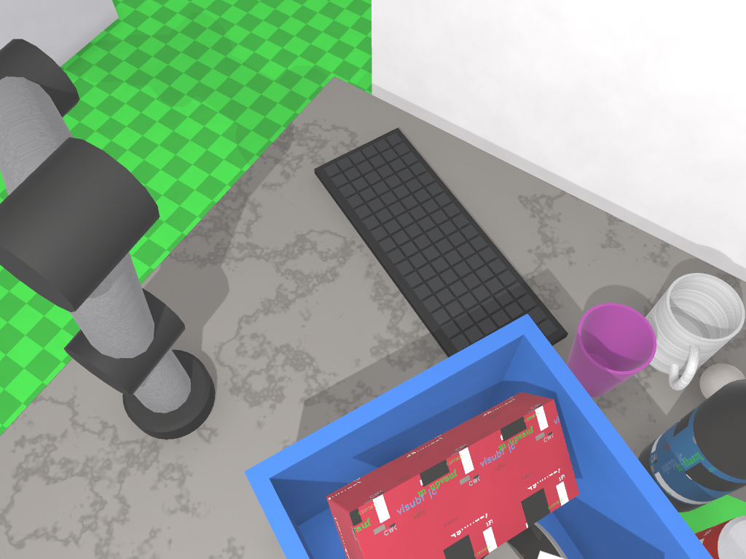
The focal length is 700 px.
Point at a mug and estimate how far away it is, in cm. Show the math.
Pixel: (699, 315)
Opposite edges: (650, 364), (728, 284)
Size in the image = sqrt((728 - 650)^2 + (364 - 284)^2) = 112 px
Physical size ≈ 12.0 cm
Distance from the camera = focal length * physical size / size in the image = 700 * 12.0 / 112 = 75.0 cm
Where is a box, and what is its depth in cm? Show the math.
Pixel: (461, 488)
Opposite edges: (429, 440), (489, 552)
Size in the image = sqrt((489 - 429)^2 + (552 - 440)^2) = 127 px
Physical size ≈ 9.2 cm
Distance from the camera = focal length * physical size / size in the image = 700 * 9.2 / 127 = 50.7 cm
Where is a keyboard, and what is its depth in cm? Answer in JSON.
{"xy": [430, 244], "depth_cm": 85.7}
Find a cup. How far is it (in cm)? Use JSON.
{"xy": [610, 347], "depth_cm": 77.7}
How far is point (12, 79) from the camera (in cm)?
56.7
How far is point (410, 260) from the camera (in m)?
0.84
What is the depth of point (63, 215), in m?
0.39
